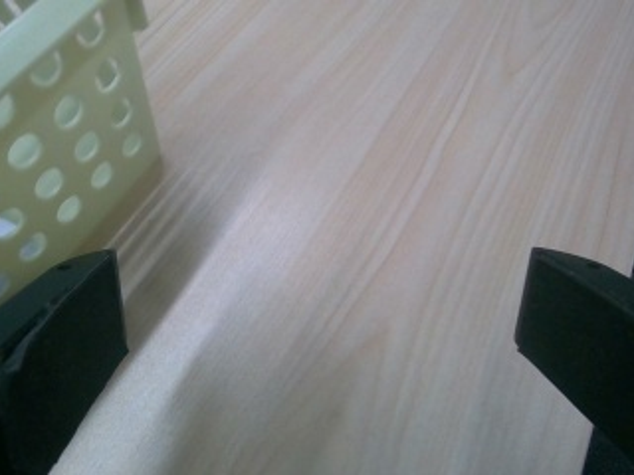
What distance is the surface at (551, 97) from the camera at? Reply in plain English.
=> Along the camera's viewing axis, the surface at (551, 97) is 0.207 meters out.
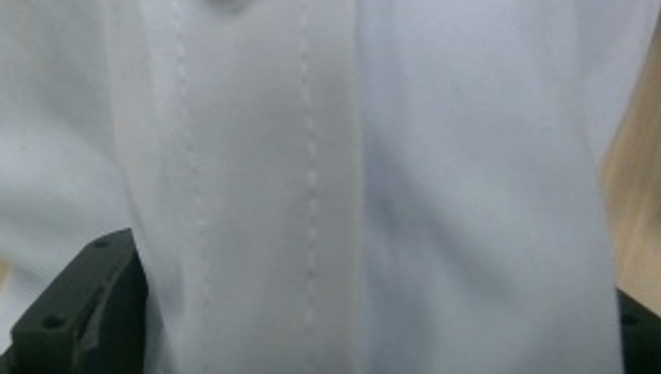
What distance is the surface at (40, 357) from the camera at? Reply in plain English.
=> Along the camera's viewing axis, the surface at (40, 357) is 0.062 meters out.
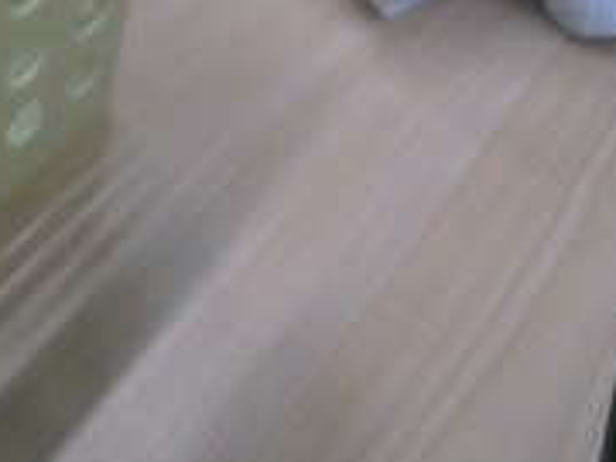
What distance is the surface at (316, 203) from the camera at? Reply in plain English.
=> Along the camera's viewing axis, the surface at (316, 203) is 0.161 meters out.
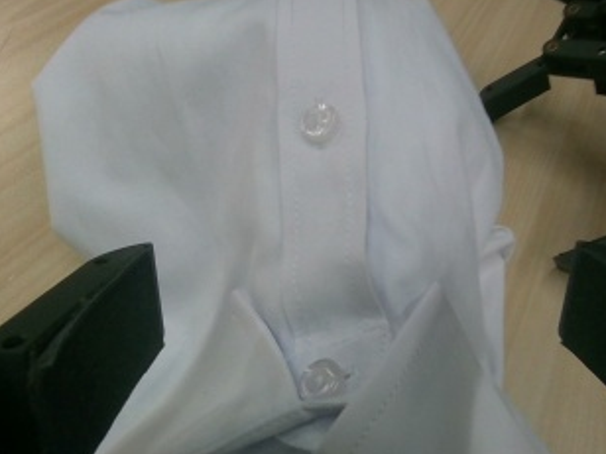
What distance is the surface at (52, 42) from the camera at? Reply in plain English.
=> Along the camera's viewing axis, the surface at (52, 42) is 0.226 meters out.
